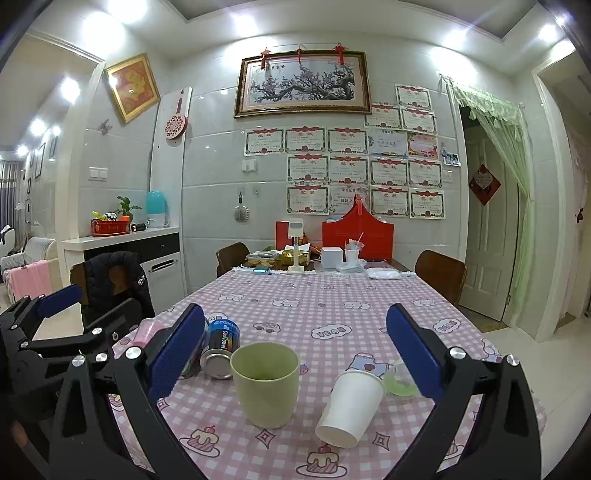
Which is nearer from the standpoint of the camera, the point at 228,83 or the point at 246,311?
the point at 246,311

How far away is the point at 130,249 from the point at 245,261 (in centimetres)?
73.1

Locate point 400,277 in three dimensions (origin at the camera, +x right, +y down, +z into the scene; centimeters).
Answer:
(44.3, 14.8, 87.2)

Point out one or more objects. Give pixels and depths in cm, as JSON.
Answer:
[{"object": "white paper cup", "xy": [351, 406], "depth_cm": 20.5}, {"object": "pale green cup", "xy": [266, 384], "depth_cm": 19.8}, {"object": "table", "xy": [325, 307], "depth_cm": 63.7}, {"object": "small green lid", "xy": [401, 380], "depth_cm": 28.1}]

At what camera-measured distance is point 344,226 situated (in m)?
1.266

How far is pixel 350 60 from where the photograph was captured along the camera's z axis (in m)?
1.282

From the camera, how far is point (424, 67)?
3.946 feet

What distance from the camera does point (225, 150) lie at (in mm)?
1525

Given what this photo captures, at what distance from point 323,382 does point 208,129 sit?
5.809 feet

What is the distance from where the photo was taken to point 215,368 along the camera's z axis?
0.305 meters

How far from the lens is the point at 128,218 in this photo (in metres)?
1.170

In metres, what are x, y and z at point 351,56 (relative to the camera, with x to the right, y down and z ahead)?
(0.435, -1.411, 1.274)

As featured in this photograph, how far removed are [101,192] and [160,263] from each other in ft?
2.238

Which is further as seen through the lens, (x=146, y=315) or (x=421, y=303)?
(x=146, y=315)

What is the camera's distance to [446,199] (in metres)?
1.333

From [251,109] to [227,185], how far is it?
1.953 ft

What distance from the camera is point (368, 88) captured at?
1298 mm

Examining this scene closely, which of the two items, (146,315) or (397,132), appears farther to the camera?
(397,132)
